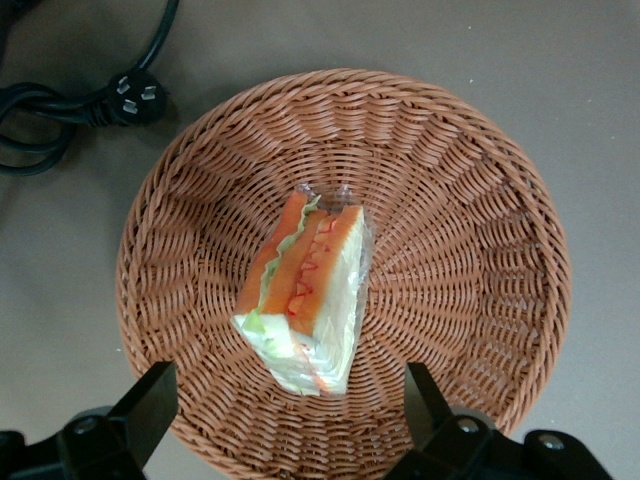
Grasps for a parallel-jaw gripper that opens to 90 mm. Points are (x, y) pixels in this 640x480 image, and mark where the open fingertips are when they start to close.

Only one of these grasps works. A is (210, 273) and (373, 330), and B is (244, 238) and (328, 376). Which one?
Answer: A

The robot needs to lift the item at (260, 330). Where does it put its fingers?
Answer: [[216, 306], [354, 353]]

